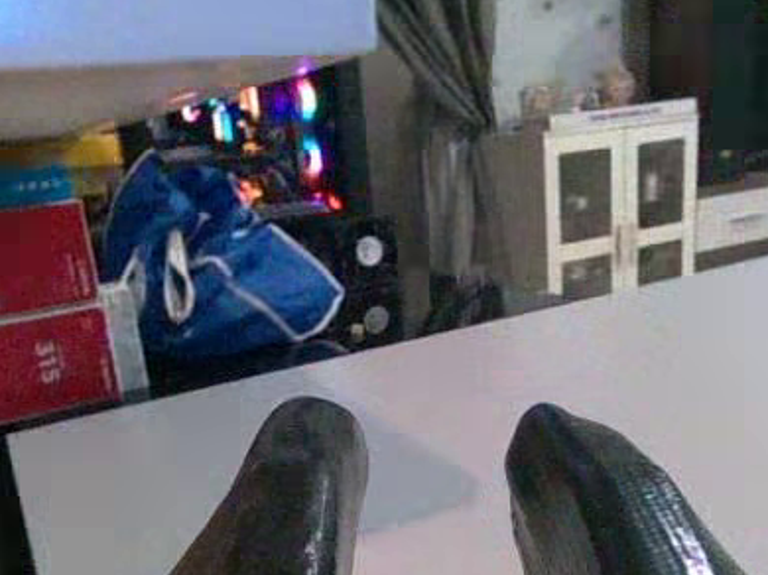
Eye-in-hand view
- estimated width of the blue bag at (233, 282): 9.5 in.
- the blue bag at (233, 282) depth (from camera): 35.9 in.
